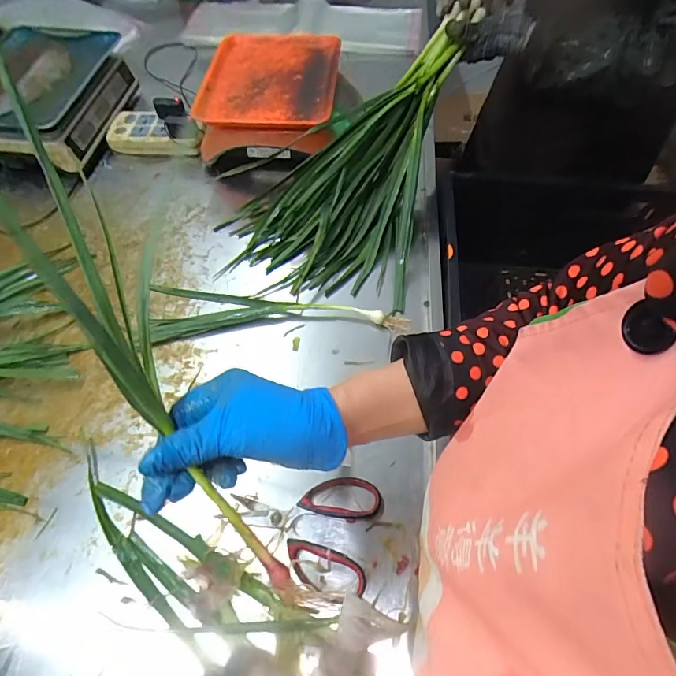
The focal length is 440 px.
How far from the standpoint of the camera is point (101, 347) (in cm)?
26.3

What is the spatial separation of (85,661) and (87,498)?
6.39 inches

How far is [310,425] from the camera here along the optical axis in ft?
0.977

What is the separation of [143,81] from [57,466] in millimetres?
858

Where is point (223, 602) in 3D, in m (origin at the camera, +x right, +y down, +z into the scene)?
(-0.118, 0.272, 0.457)

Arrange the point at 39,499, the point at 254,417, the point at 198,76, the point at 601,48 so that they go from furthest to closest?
the point at 198,76
the point at 601,48
the point at 39,499
the point at 254,417

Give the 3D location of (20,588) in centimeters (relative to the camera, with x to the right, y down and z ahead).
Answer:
(-34.0, 26.8, 47.7)

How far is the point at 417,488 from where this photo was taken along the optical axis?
50.6 centimetres

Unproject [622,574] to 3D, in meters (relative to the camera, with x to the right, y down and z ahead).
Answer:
(0.087, 0.072, 0.136)

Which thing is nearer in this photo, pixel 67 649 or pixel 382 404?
pixel 382 404

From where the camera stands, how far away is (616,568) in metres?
0.138

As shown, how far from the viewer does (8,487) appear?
532 mm

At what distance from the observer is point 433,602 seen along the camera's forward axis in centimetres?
29.5

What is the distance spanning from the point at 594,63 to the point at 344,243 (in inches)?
16.83

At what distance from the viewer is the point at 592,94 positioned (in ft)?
2.183

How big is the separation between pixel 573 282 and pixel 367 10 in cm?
108.3

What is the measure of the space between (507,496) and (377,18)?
4.239 ft

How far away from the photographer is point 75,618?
0.463 m

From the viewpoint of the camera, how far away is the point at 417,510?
1.641ft

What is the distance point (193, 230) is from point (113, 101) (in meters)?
0.371

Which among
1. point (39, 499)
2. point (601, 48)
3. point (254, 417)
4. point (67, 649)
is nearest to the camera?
point (254, 417)

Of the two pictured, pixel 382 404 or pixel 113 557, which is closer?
pixel 382 404

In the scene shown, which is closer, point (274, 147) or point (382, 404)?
point (382, 404)
